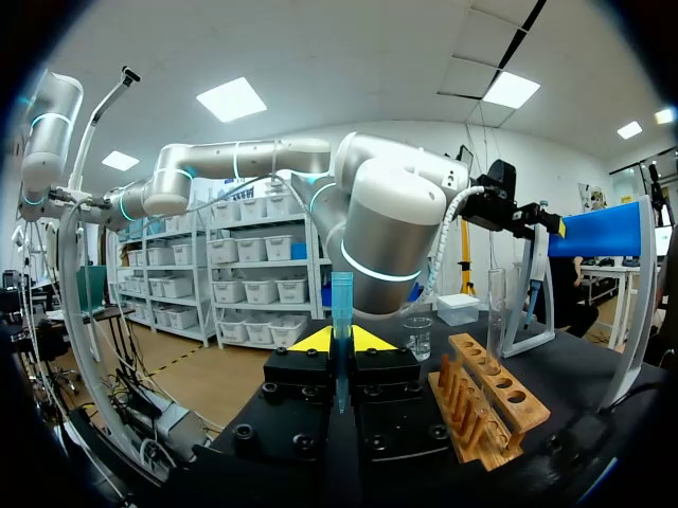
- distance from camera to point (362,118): 8 feet
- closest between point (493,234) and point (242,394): point (242,394)
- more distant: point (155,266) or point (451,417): point (155,266)
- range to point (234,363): 6 feet
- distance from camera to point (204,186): 9 feet
